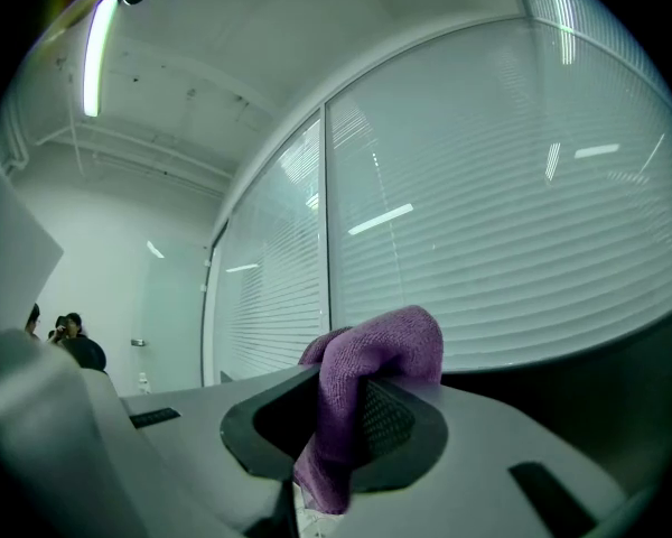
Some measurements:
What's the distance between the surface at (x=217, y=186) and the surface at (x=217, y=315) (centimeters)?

The distance is about 235.6 cm.

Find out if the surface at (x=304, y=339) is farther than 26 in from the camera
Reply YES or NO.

NO

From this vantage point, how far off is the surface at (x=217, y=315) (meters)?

Approximately 1.096 m.

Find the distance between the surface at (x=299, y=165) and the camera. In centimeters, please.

It's about 68.9 cm away.

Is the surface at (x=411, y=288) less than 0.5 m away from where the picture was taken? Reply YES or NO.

YES

